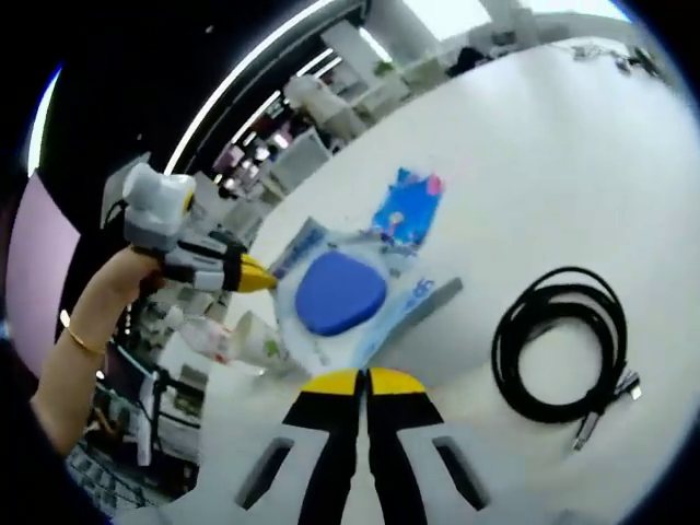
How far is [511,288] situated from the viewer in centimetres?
16.9

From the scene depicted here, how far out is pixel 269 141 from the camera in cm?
273.4

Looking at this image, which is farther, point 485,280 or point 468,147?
point 468,147

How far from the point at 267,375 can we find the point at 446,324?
0.282 metres

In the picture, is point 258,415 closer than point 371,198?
Yes

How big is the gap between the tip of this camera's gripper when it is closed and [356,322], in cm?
3.9

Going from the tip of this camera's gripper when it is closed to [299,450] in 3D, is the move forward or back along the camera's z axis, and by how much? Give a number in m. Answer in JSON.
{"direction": "back", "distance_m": 0.079}

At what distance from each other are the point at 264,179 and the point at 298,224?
3026mm

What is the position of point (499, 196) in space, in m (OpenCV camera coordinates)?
(0.163, -0.083, 0.230)

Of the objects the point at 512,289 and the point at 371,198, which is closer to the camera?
the point at 512,289

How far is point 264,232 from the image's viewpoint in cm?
88.8

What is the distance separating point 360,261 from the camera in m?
0.198

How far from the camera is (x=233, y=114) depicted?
3.730 meters

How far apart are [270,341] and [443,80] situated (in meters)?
3.159

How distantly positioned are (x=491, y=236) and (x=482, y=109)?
373 millimetres

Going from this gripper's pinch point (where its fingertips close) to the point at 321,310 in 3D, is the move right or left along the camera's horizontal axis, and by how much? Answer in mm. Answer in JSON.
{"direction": "left", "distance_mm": 43}

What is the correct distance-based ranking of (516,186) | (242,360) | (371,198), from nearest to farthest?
(516,186)
(242,360)
(371,198)

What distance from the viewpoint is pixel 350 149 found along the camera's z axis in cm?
78.5

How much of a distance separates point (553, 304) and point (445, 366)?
0.331 ft

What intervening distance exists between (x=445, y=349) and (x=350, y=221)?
1.002ft

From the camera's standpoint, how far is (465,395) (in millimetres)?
144

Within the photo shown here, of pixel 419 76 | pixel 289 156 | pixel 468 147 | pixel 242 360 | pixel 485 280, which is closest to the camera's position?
pixel 485 280

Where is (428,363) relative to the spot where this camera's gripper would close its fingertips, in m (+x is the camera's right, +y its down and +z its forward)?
(0.046, 0.028, 0.054)

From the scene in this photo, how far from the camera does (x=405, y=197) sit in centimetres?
32.7

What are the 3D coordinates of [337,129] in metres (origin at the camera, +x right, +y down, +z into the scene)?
(-0.260, -1.508, 2.229)

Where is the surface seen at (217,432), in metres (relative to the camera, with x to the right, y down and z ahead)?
(-0.292, 0.337, 0.310)

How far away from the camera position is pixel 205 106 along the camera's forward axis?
8.004ft
